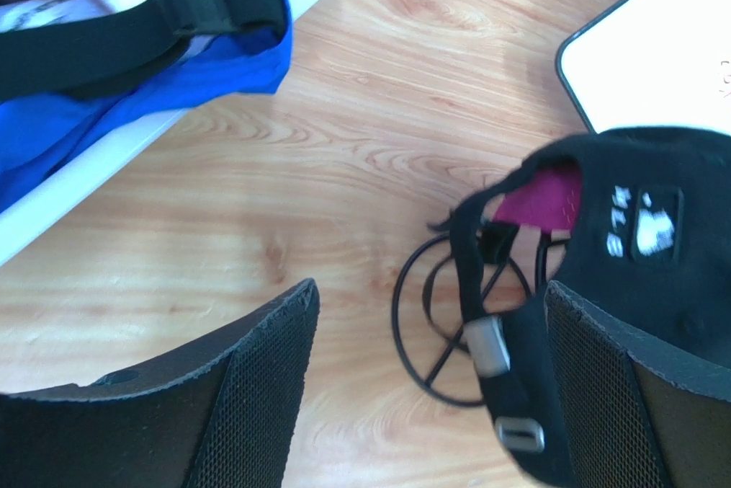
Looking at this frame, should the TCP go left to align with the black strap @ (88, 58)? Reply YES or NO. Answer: YES
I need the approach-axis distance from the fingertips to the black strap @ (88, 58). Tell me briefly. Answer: Around 0.065 m to go.
